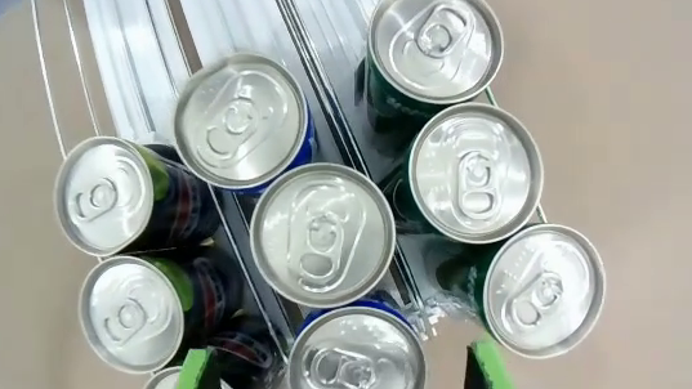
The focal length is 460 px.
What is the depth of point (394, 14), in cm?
16.8
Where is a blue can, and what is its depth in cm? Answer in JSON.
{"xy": [245, 129], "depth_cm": 16.6}
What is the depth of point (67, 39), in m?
0.311
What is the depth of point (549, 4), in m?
0.304
